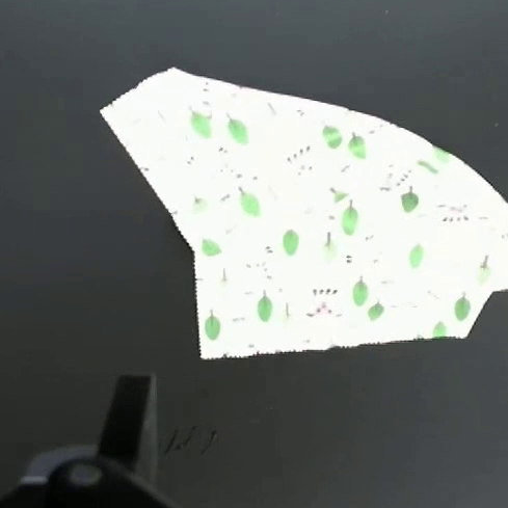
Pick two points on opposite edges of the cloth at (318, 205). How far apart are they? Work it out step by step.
Real size ~ 17.8 cm
Edges: (309, 99), (331, 348)
Size in pixels = sqrt((331 - 309)**2 + (348 - 99)**2) = 250 px
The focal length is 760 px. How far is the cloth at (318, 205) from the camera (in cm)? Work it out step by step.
Depth = focal length * real size / size in pixels = 760 * 17.8 / 250 = 54.1 cm
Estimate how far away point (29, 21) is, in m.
0.46
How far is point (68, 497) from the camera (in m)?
0.11
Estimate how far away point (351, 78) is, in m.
0.49
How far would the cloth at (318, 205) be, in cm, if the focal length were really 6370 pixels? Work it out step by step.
Depth = focal length * real size / size in pixels = 6370 * 17.8 / 250 = 453.5 cm
